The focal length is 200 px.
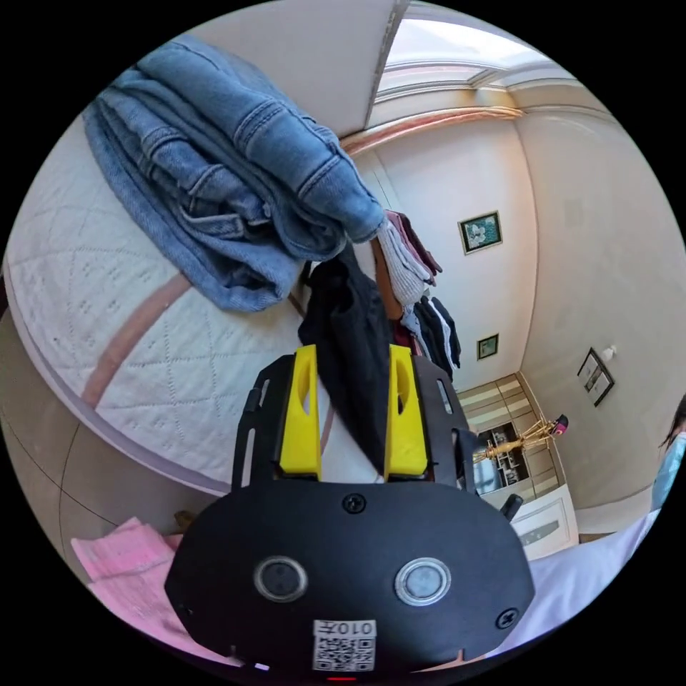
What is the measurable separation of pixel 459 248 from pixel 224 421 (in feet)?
11.62

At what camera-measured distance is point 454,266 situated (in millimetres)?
2840

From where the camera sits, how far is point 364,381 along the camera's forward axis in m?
0.29

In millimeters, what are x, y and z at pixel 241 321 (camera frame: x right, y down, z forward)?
(-102, -28, 185)

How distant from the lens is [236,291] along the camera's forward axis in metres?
0.17

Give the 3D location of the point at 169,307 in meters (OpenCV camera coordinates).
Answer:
(-0.139, -0.034, 0.122)

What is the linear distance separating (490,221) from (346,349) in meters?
3.57

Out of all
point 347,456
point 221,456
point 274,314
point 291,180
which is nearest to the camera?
point 291,180

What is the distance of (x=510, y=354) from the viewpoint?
4077mm

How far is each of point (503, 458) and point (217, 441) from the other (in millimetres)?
6136

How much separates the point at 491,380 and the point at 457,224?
175.06 inches

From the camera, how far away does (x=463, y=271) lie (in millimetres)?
2862

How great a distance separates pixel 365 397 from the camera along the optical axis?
0.30 metres

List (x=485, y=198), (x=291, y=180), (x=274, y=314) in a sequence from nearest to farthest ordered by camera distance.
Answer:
(x=291, y=180), (x=274, y=314), (x=485, y=198)

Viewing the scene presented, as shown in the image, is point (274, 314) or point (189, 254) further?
point (274, 314)

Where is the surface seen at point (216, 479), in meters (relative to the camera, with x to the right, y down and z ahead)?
(-0.132, 0.134, 0.158)

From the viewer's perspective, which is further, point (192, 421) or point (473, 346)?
point (473, 346)

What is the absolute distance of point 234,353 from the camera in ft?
0.57

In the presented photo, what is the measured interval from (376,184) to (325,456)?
121.24 inches

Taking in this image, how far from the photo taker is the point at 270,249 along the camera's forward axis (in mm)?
164

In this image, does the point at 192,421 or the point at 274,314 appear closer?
the point at 192,421

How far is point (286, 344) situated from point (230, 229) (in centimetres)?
14.4

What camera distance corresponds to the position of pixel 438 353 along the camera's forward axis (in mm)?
1084
